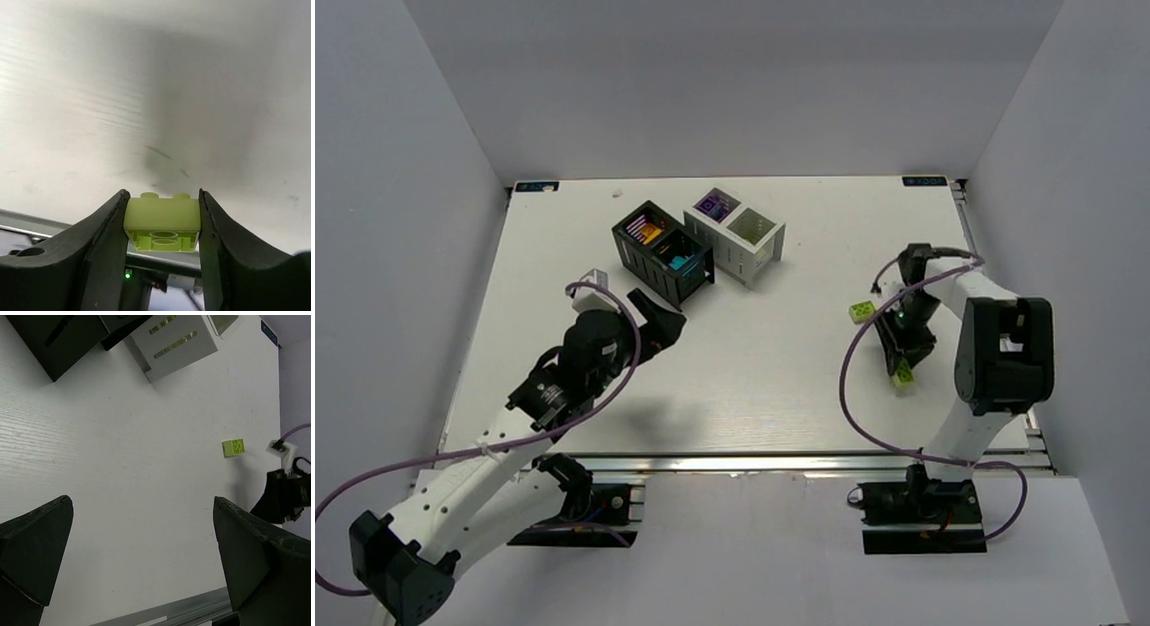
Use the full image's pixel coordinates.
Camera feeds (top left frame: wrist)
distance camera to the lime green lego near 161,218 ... 121 mm
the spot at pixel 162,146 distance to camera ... 153 mm
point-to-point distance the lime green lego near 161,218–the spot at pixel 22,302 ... 75 mm
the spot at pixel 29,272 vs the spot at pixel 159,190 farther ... the spot at pixel 159,190
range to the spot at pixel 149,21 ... 99 mm
